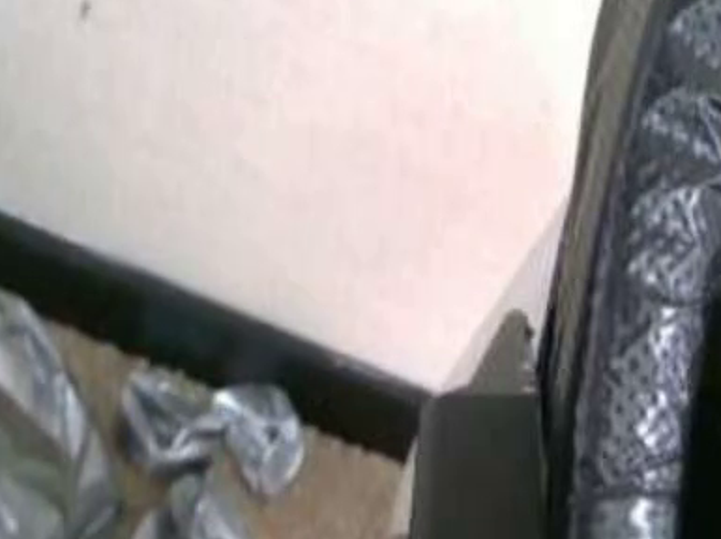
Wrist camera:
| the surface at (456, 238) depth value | 0.505 m. |
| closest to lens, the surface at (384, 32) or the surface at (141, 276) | The surface at (384, 32). |
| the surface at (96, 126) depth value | 0.486 m. |
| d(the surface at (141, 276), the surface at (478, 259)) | 0.192 m. |
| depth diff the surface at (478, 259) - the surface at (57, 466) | 0.088 m. |
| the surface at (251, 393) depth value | 0.571 m. |
